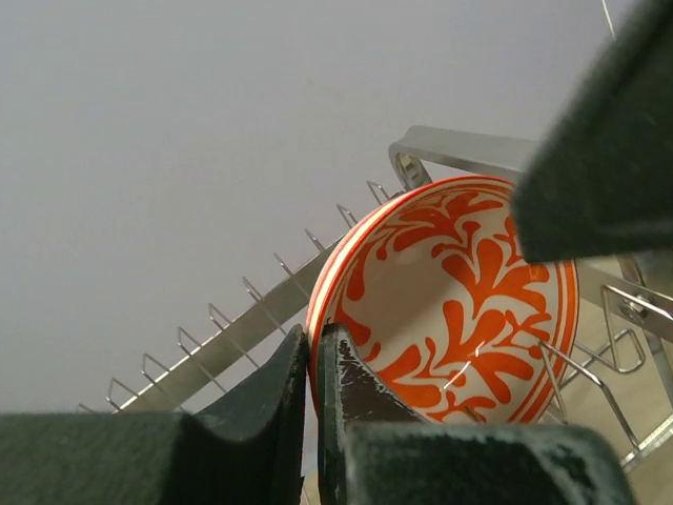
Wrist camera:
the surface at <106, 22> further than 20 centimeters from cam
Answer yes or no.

Yes

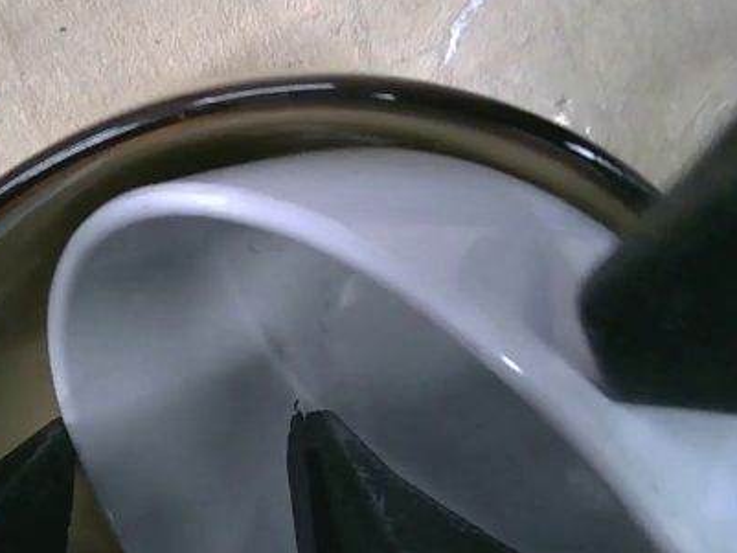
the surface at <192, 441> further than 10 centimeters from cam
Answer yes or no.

Yes

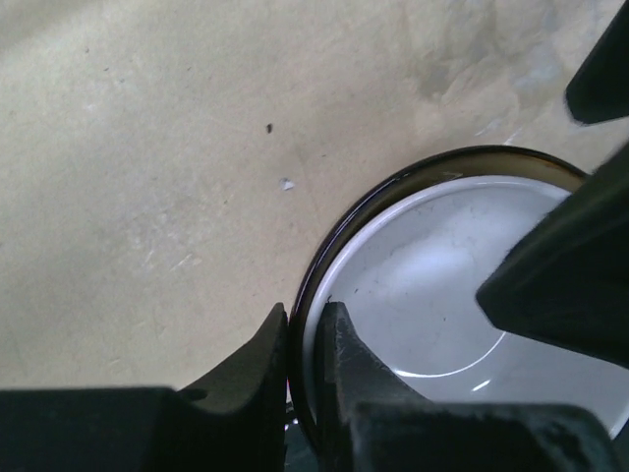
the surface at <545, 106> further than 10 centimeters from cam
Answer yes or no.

Yes

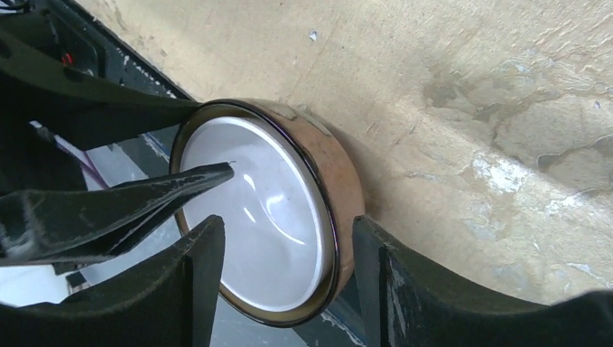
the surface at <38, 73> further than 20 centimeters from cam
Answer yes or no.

No

